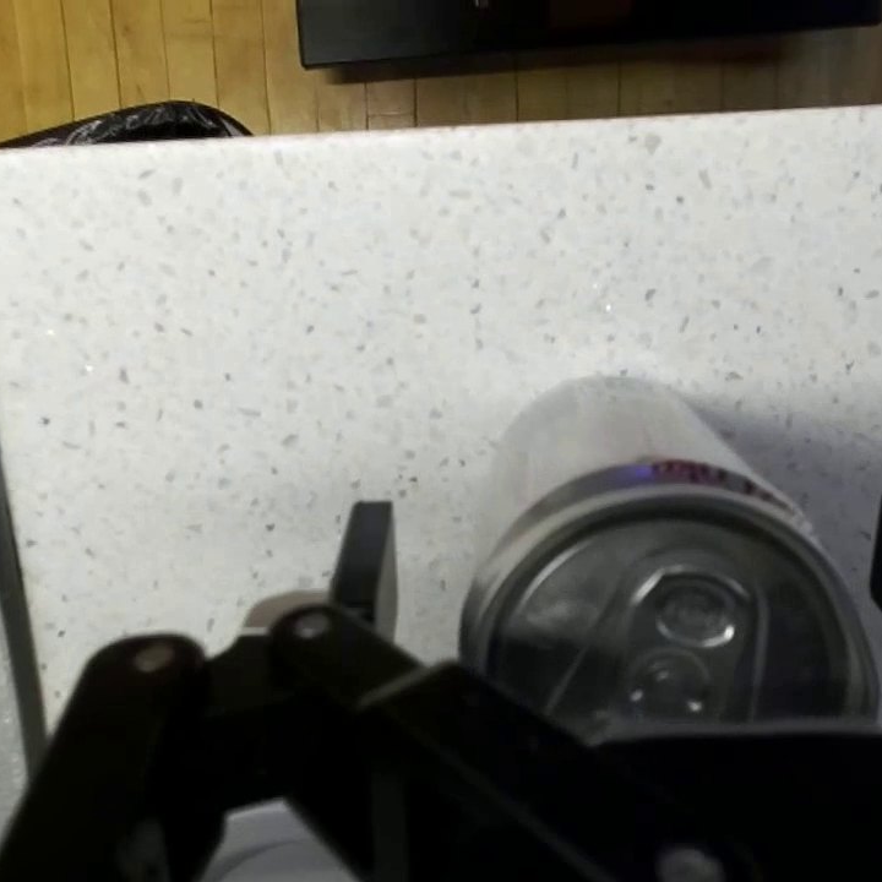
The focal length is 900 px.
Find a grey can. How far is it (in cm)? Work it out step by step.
Location: (658, 602)
Edges: (478, 567), (815, 540)
Size in pixels = √((815 − 478)² + (567 − 540)²) = 338 px
True size ≈ 4.6 cm
Distance = focal length × true size / size in pixels = 900 × 4.6 / 338 = 12.2 cm
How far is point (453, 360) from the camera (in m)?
0.214
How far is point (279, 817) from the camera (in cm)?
22.7
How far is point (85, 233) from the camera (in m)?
0.214
